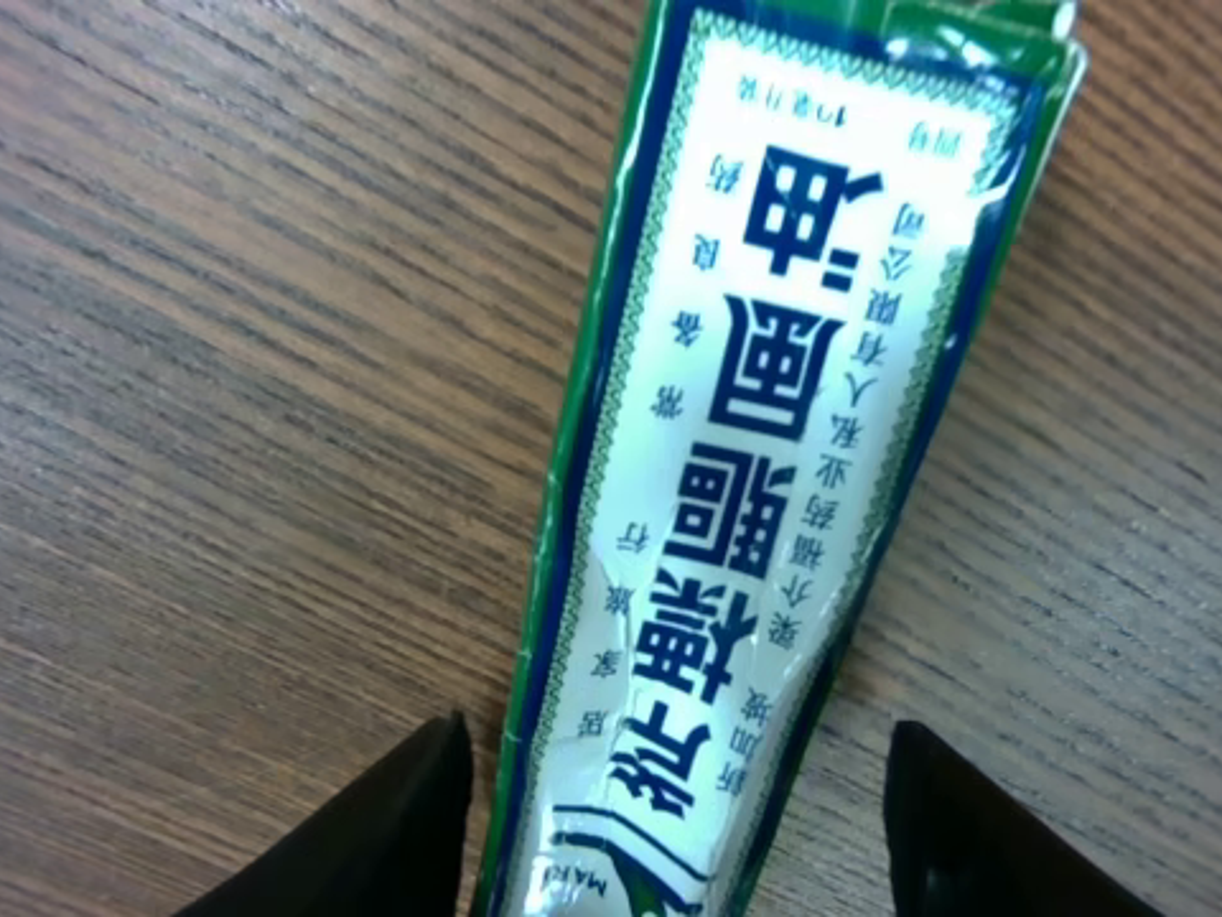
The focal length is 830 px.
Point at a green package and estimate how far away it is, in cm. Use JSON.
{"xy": [841, 126], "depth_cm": 5.7}
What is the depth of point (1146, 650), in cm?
10.3
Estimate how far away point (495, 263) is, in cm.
8.9
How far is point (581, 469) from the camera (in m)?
0.066
